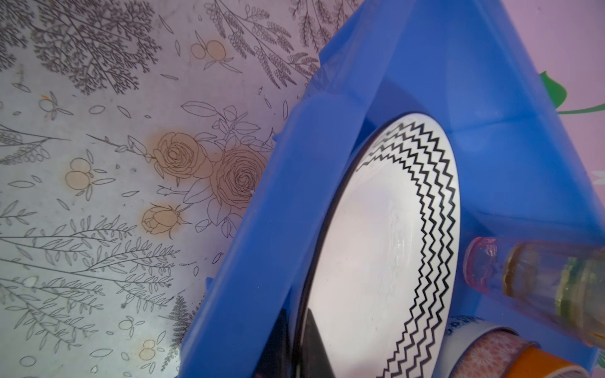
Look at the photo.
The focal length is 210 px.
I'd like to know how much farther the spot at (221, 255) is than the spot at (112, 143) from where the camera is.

3.0 cm.

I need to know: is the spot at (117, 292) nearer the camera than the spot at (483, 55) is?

No.

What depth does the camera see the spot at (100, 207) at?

12.3 cm.

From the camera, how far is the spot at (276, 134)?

15.8 cm.

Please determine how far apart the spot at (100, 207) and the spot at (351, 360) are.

19.7 cm.

